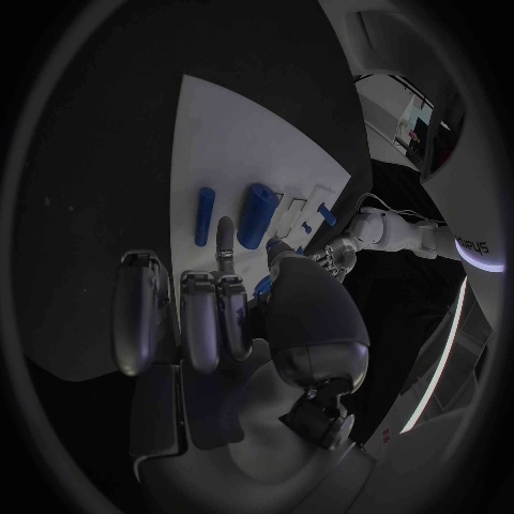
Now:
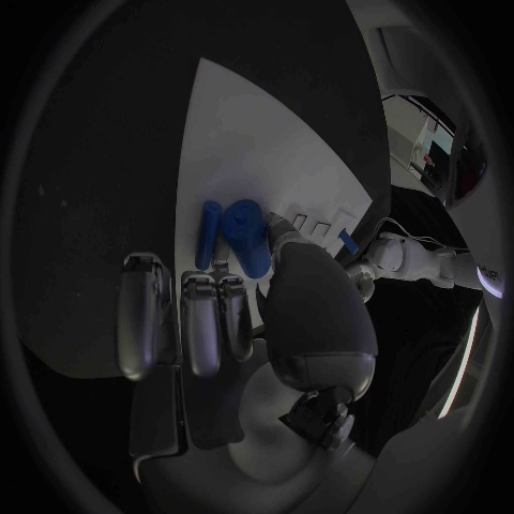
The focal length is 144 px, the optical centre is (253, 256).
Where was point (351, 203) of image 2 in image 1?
[329, 180]
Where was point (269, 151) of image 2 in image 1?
[248, 143]
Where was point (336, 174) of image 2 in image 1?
[311, 155]
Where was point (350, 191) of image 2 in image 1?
[327, 169]
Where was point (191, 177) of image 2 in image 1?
[183, 172]
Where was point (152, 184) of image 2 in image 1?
[150, 181]
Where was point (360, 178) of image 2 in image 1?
[336, 156]
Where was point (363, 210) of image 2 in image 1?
[341, 185]
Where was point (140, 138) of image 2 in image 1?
[138, 144]
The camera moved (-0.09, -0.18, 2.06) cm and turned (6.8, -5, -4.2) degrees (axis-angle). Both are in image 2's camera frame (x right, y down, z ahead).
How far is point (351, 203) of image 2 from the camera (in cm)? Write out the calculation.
In image 1: (329, 180)
Lens distortion: too large to triangulate
Depth by eye ≈ 19.2 cm
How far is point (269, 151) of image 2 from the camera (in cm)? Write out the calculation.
In image 1: (248, 143)
Lens distortion: too large to triangulate
Depth by eye ≈ 8.9 cm
